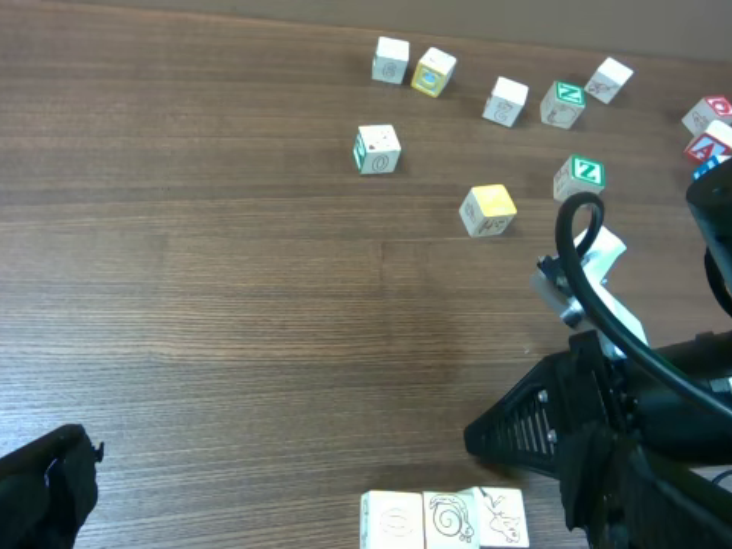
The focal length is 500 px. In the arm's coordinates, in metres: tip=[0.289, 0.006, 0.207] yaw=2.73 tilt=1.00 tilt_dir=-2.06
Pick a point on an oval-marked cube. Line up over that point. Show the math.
Oval-marked cube: at (488, 211)
Spot straight below the gripper: (284, 529)
Gap right in the image ≈ 0.145 m
Gap up in the image ≈ 0.225 m
Image right, in the arm's axes = (cos(yaw), sin(yaw)) = (cos(2.73), sin(2.73)) = (-0.916, 0.400)
Image up, in the arm's axes = (-sin(yaw), cos(yaw)) = (-0.400, -0.916)
Move = gap right × image right + gap up × image up = 0.145 × (-0.916, 0.400) + 0.225 × (-0.400, -0.916) = (-0.223, -0.148) m
New position = tip + move = (0.289, 0.006) + (-0.223, -0.148) = (0.066, -0.142) m
Distance to move = √((-0.223)² + (-0.148)²) = 0.268 m
Lined up before moving (within 0.02 m)? 0.268 ≥ 0.02, so no
